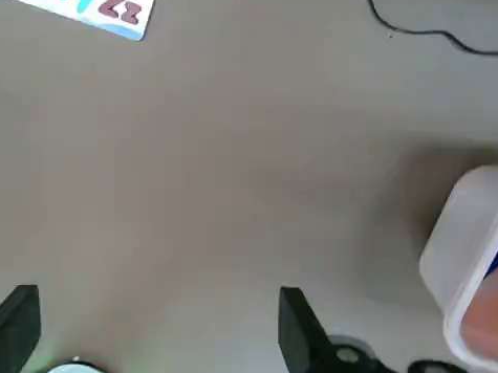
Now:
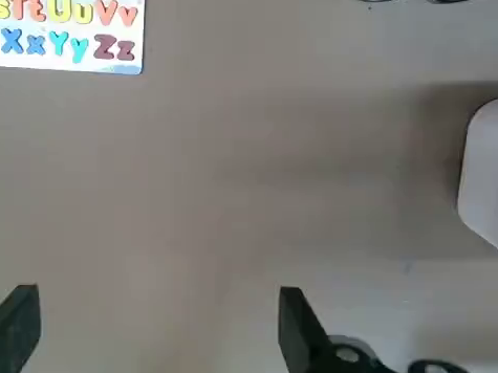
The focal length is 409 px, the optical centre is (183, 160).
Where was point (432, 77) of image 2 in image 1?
[434, 125]
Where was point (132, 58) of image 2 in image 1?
[136, 22]
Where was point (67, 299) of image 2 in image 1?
[15, 243]
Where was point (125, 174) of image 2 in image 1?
[100, 138]
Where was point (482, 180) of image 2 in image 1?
[450, 242]
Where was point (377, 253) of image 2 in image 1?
[329, 283]
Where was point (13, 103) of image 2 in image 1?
[5, 36]
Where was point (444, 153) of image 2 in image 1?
[422, 204]
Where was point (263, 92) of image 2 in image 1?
[259, 94]
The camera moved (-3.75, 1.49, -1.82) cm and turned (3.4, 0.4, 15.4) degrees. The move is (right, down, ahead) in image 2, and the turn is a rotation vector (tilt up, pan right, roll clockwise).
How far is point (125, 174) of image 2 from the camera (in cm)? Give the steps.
Match in image 1: (100, 138)
Lens distortion: small
Corrected for the turn = (100, 138) rotated by (-3.4, -0.4, -15.4) degrees = (97, 185)
Shift in x = 97 − 125 = -28 px
Pixels from centre = 97 − 183 = -86 px
Depth = (focal length × move right − pixels from centre × move ahead) / shift = (409 × (-3.75) − (-86) × (-1.82)) / (-28) = (-1533.75 − 156.52) / (-28) = -1690.27 / (-28) = 60.4 cm
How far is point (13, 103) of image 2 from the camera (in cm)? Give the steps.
Match in image 1: (5, 36)
Lens distortion: small
Corrected for the turn = (5, 36) rotated by (-3.4, -0.4, -15.4) degrees = (-19, 113)
Shift in x = -19 − 13 = -32 px
Pixels from centre = -19 − 183 = -202 px
Depth = (focal length × move right − pixels from centre × move ahead) / shift = (409 × (-3.75) − (-202) × (-1.82)) / (-32) = (-1533.75 − 367.64) / (-32) = -1901.39 / (-32) = 59.4 cm
